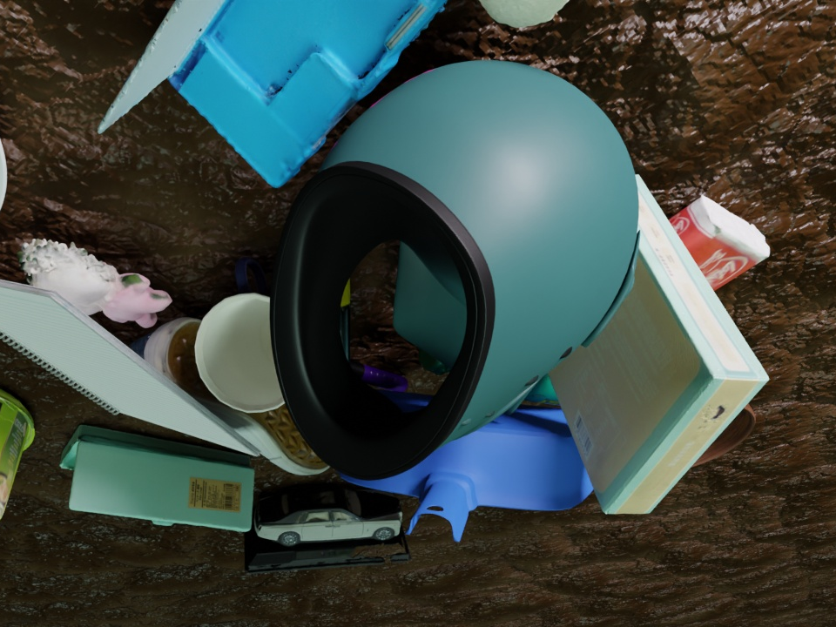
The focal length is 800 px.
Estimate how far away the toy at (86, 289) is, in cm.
58.3
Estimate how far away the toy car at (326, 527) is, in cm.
92.5
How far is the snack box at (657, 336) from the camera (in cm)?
54.7
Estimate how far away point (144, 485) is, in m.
0.77
